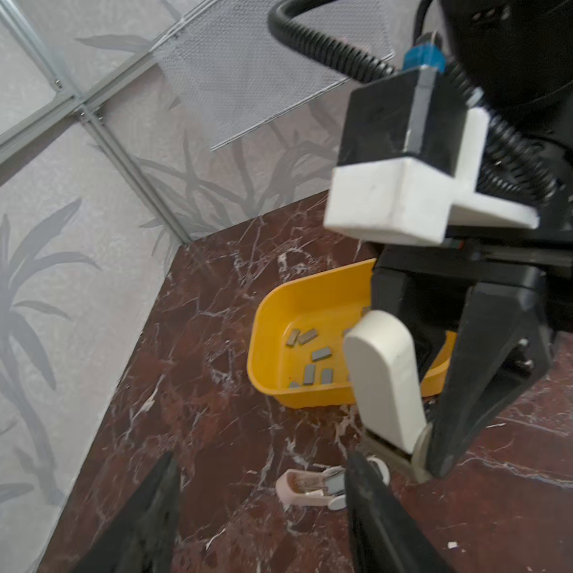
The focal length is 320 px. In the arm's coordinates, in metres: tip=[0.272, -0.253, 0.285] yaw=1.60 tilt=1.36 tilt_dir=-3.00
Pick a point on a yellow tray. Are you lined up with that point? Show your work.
Yellow tray: pixel (266, 318)
Going straight down, the gripper lands: below the picture
Error right in the picture: about -0.103 m
Error up in the picture: about 0.287 m
Picture right, in the arm's axes = (cos(yaw), sin(yaw)) = (cos(1.60), sin(1.60)) = (-0.029, 1.000)
Picture up, in the arm's axes = (-sin(yaw), cos(yaw)) = (-1.000, -0.029)
Move = error right * picture right + error up * picture up = -0.103 * (-0.029, 1.000) + 0.287 * (-1.000, -0.029) = (-0.284, -0.111) m
Target = tip + move = (0.272, -0.253) + (-0.284, -0.111) = (-0.012, -0.364) m
Length of the move = sqrt((-0.284)^2 + (-0.111)^2) = 0.305 m
Lined up (within 0.02 m)? 0.305 >= 0.02, so no
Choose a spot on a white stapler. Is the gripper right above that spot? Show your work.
White stapler: pixel (383, 377)
Going straight down, the gripper lands: below the picture
Error right in the picture: about 0.040 m
Error up in the picture: about 0.032 m
Picture right, in the arm's axes = (cos(yaw), sin(yaw)) = (cos(1.60), sin(1.60)) = (-0.029, 1.000)
Picture up, in the arm's axes = (-sin(yaw), cos(yaw)) = (-1.000, -0.029)
Move = error right * picture right + error up * picture up = 0.040 * (-0.029, 1.000) + 0.032 * (-1.000, -0.029) = (-0.033, 0.039) m
Target = tip + move = (0.272, -0.253) + (-0.033, 0.039) = (0.239, -0.214) m
Length of the move = sqrt((-0.033)^2 + 0.039^2) = 0.051 m
Lined up (within 0.02 m)? 0.051 >= 0.02, so no
